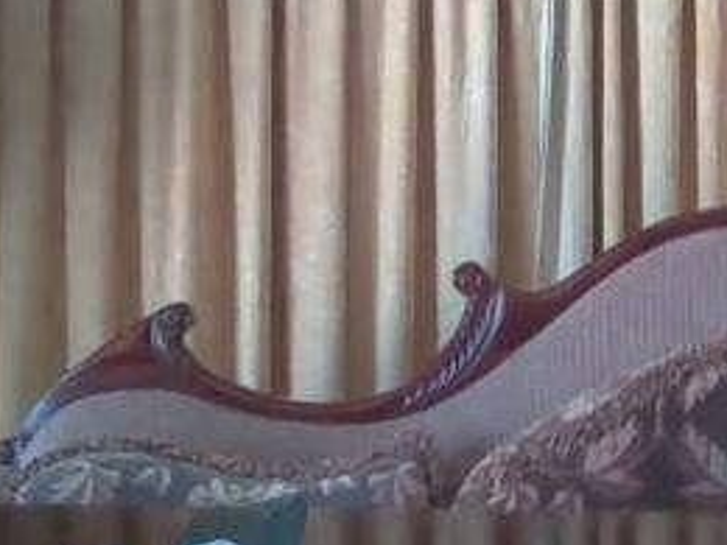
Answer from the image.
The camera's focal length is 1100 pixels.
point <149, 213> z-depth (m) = 2.70
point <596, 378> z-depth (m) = 1.92
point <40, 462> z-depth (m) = 1.91
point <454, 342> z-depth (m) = 2.06
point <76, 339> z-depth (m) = 2.74
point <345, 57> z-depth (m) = 2.60
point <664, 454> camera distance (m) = 1.71
